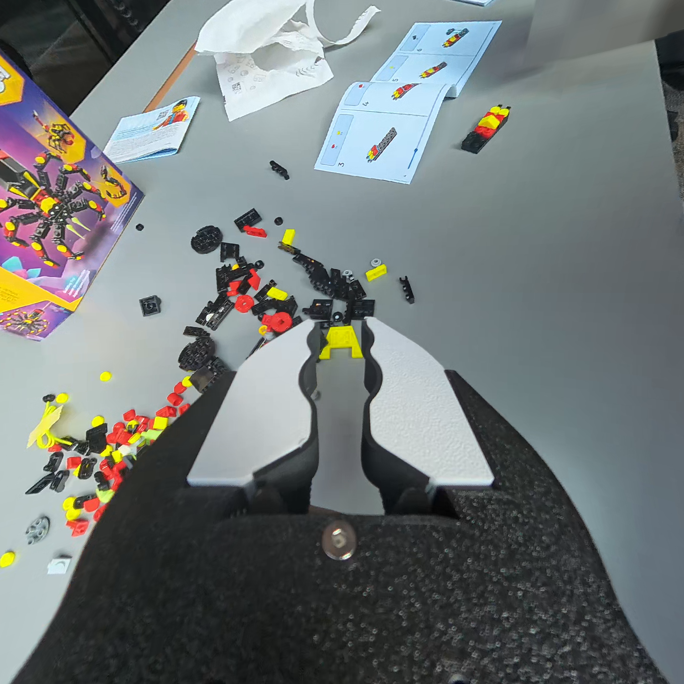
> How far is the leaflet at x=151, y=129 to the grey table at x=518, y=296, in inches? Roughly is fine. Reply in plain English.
The grey table at x=518, y=296 lies at a distance from the leaflet at x=151, y=129 of about 19in.
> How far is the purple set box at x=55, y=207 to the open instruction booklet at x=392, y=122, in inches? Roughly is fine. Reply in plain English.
The open instruction booklet at x=392, y=122 lies at a distance from the purple set box at x=55, y=207 of about 13in.
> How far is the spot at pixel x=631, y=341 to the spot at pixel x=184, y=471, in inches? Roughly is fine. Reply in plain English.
The spot at pixel x=184, y=471 lies at a distance from the spot at pixel x=631, y=341 of about 9in.
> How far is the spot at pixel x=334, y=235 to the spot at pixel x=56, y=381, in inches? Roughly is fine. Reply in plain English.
The spot at pixel x=56, y=381 lies at a distance from the spot at pixel x=334, y=235 of about 11in.
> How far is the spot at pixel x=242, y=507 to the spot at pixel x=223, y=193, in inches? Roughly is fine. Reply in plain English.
The spot at pixel x=223, y=193 lies at a distance from the spot at pixel x=242, y=507 of about 13in.
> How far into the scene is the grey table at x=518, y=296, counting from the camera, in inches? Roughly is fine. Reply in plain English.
The grey table at x=518, y=296 appears at a camera distance of 8in.
